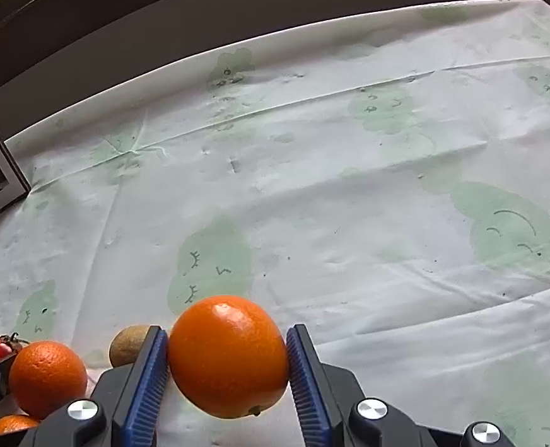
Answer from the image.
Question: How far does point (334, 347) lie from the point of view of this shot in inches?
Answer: 5.8 inches.

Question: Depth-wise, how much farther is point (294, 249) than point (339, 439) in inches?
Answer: 4.7 inches.

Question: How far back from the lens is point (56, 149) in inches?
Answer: 14.3 inches.

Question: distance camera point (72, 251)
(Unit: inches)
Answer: 9.3 inches.

